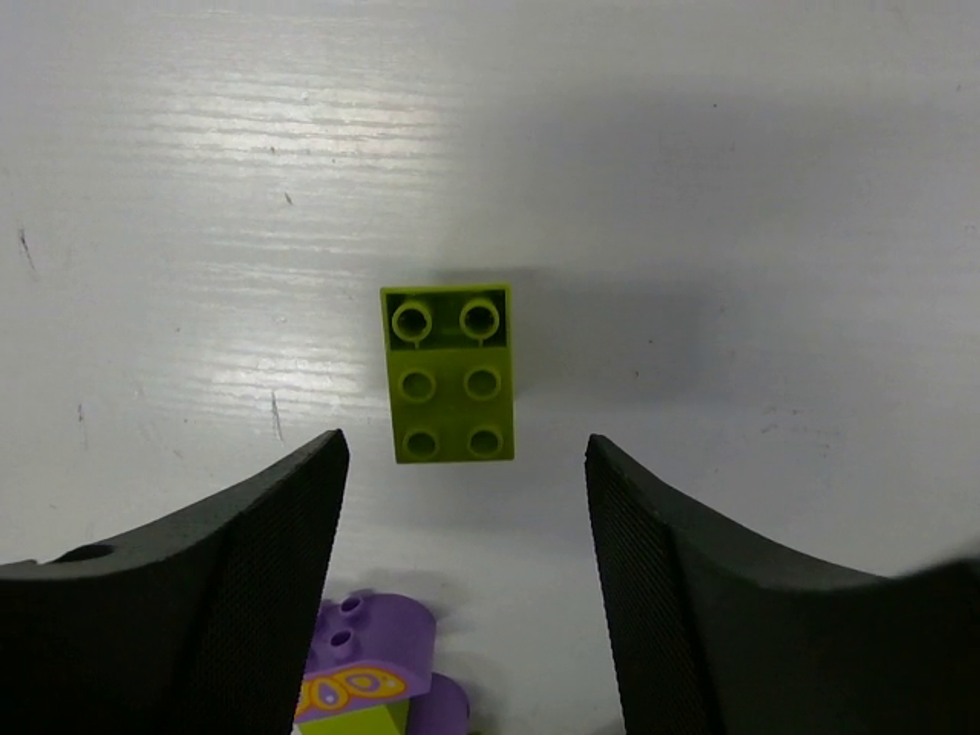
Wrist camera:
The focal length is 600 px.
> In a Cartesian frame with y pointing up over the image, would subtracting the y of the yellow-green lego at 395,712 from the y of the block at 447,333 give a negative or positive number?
Positive
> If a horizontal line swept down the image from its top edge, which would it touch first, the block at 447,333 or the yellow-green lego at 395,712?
The block
